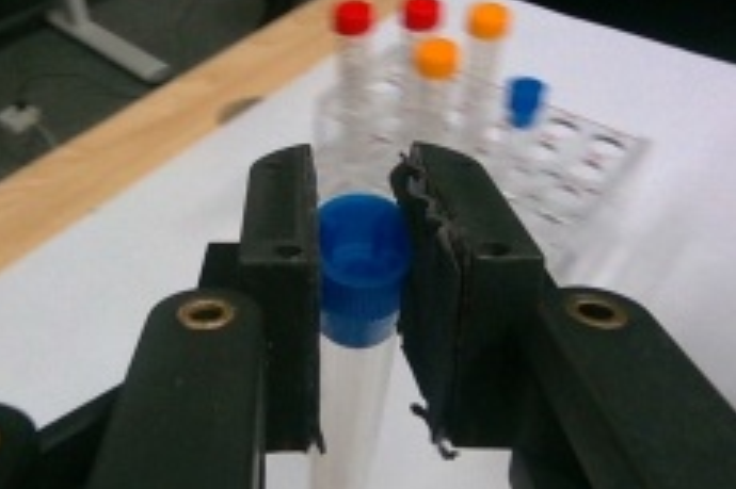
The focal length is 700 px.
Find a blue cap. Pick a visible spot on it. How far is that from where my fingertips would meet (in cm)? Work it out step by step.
Where the fingertips would meet: at (353, 229), depth ≈ 11.4 cm
Blue cap: at (363, 231), depth ≈ 9.0 cm
Ahead = object depth - fingertip depth = 9.0 - 11.4 = -2.4 cm
Right of the fingertips ≈ -0.1 cm
Down from the fingertips ≈ -0.1 cm
Straight-line distance = sqrt(ahead^2 + right^2 + down^2) = sqrt((-2.4)^2 + (-0.1)^2 + (-0.1)^2) = 2.4 cm
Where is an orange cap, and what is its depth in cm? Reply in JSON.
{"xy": [436, 49], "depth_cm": 32.5}
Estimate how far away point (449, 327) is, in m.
0.073
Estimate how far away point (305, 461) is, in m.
0.303
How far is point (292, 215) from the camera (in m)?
0.081
